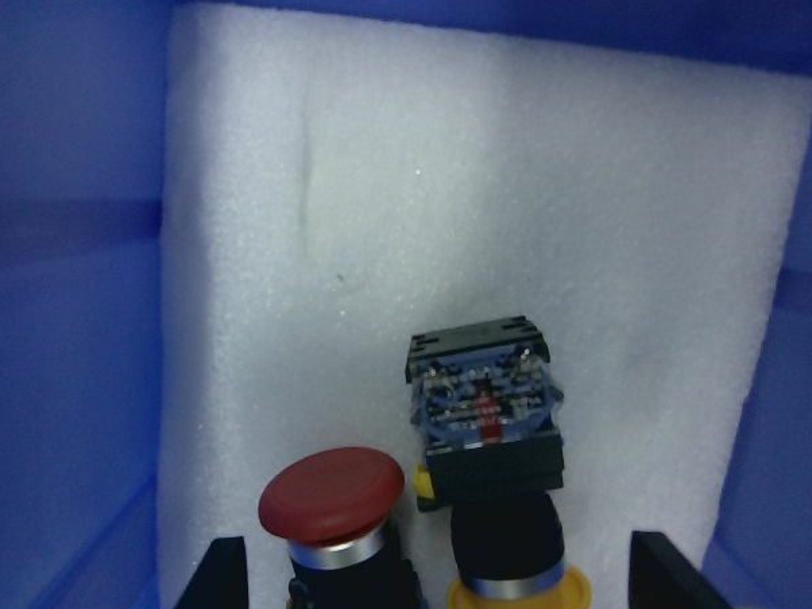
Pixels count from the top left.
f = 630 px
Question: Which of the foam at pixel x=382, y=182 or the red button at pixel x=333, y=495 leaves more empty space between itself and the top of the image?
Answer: The red button

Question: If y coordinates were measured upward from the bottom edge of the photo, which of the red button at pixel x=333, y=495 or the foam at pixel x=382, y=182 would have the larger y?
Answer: The foam

